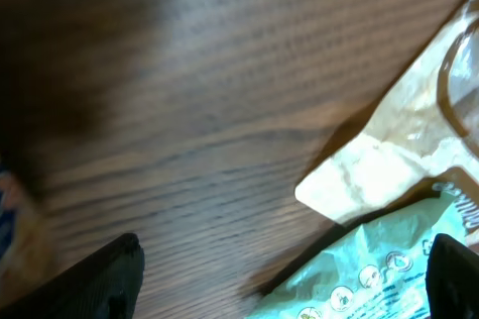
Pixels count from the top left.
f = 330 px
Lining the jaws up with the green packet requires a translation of 4.8 centimetres right and 6.5 centimetres down.
